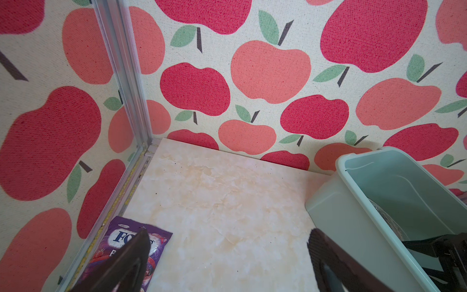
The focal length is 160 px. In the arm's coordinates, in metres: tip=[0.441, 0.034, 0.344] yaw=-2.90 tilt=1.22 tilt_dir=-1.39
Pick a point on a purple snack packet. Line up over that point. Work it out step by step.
Purple snack packet: at (124, 228)
Spot straight below the gripper: (200, 287)
Offset right in the image ≈ -0.176 m
Offset up in the image ≈ 0.090 m
Image right, in the arm's axes = (cos(yaw), sin(yaw)) = (cos(-2.90), sin(-2.90)) = (-0.971, -0.239)
Image up, in the arm's axes = (-sin(yaw), cos(yaw)) = (0.239, -0.971)
Move = offset right · image right + offset up · image up = -0.176 · (-0.971, -0.239) + 0.090 · (0.239, -0.971) = (0.192, -0.045) m
Goal = tip + move = (0.441, 0.034) + (0.192, -0.045) = (0.633, -0.011) m
Distance to move = √(0.192² + (-0.045)²) = 0.197 m
Lined up before moving (within 0.02 m)? 0.197 ≥ 0.02, so no
